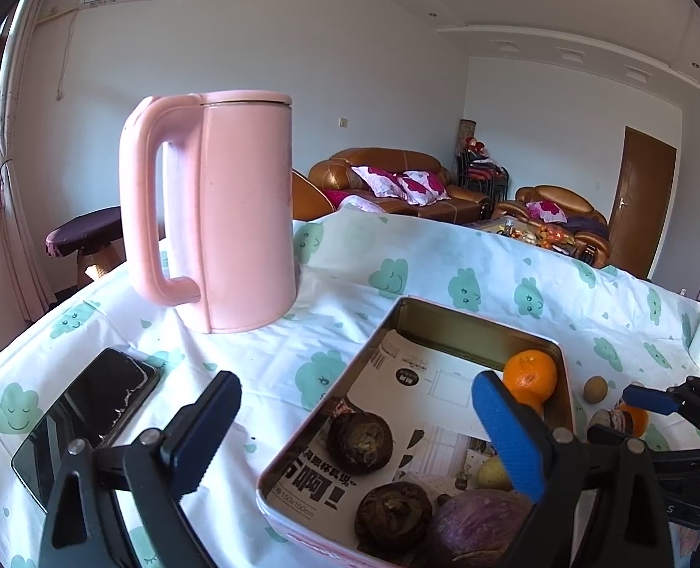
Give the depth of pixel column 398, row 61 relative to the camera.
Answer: The z-distance from the camera to pixel column 398, row 61 is 274.4 cm.
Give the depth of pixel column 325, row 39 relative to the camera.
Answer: The z-distance from the camera to pixel column 325, row 39 is 209.0 cm.
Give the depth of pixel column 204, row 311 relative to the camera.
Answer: The z-distance from the camera to pixel column 204, row 311 is 24.8 cm.
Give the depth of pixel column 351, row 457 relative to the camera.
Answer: The z-distance from the camera to pixel column 351, row 457 is 14.0 cm.
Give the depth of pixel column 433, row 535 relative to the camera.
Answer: The z-distance from the camera to pixel column 433, row 535 is 9.1 cm.
